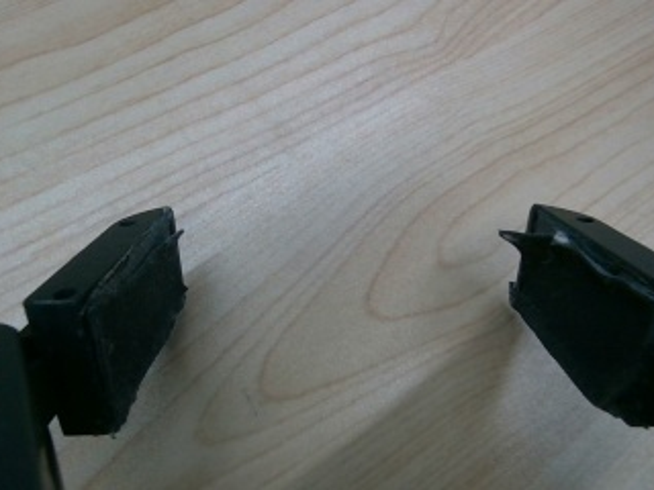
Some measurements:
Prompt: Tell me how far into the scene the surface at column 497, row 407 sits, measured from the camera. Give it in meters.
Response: 0.097 m

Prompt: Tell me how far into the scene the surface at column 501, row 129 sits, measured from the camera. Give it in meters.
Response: 0.126 m

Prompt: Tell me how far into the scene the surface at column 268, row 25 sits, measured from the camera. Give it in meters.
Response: 0.135 m

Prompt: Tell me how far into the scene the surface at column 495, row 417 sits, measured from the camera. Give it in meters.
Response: 0.096 m

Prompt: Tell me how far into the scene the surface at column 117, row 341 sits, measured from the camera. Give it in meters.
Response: 0.067 m

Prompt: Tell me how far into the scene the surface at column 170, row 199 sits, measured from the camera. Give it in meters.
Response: 0.110 m

